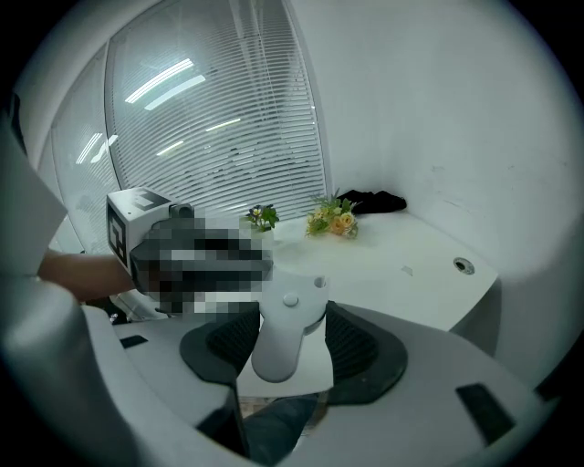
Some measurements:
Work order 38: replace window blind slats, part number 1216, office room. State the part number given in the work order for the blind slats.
The part number for the blind slats is 1216.

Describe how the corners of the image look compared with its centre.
Dark, with a fisheye vignette

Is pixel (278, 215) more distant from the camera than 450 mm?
Yes

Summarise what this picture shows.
A fisheye view from a gripper shows a white desk with flowers and a dark cloth on it, next to a window with blinds, while a partly pixelated device is held at the left.

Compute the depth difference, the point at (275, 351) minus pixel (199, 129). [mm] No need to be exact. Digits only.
-361

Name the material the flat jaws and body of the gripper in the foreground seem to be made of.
Plastic

